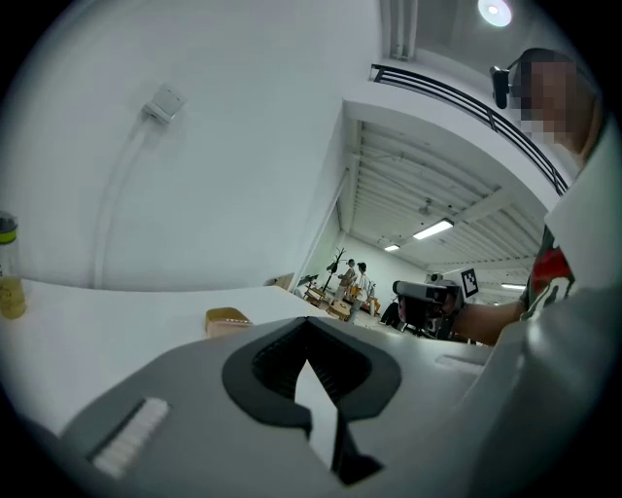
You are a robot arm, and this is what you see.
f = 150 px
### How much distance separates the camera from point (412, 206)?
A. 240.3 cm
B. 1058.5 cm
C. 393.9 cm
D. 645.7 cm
A

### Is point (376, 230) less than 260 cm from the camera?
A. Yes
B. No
B

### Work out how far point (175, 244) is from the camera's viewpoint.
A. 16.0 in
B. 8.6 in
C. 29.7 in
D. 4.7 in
A

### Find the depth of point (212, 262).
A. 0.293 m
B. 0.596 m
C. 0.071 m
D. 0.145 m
B

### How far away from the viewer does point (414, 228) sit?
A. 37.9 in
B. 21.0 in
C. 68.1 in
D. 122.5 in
D

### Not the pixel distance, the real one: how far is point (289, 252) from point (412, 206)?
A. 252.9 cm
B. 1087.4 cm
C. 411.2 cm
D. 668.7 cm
A

